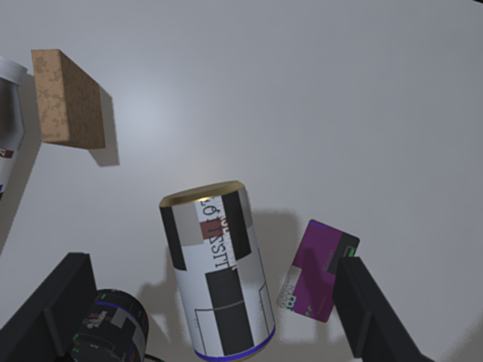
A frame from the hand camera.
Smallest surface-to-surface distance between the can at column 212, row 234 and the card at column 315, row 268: 2.1 cm
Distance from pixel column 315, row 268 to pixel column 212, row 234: 12.8 cm
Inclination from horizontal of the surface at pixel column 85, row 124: 90°
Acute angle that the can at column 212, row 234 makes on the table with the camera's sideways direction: 78°
